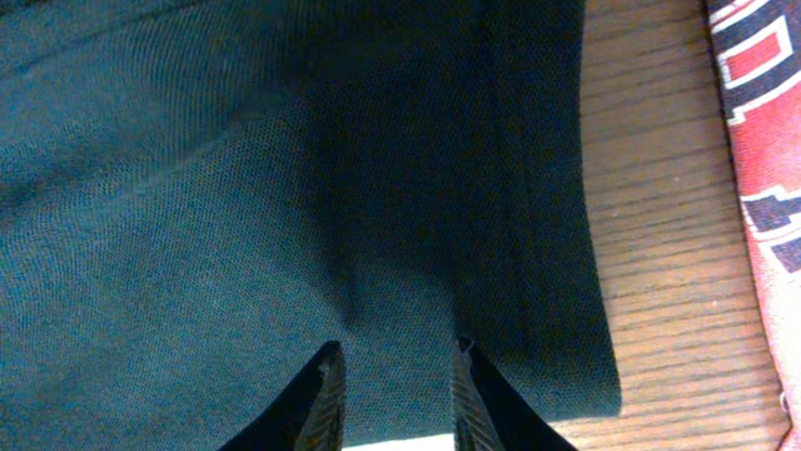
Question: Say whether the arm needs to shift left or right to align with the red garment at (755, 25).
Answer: right

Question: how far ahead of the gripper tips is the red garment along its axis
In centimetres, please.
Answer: about 1.8cm

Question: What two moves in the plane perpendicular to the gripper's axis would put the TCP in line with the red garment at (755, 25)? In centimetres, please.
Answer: right: 7.1cm, up: 7.4cm

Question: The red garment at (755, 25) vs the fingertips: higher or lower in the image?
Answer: higher

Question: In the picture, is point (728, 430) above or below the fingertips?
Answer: below

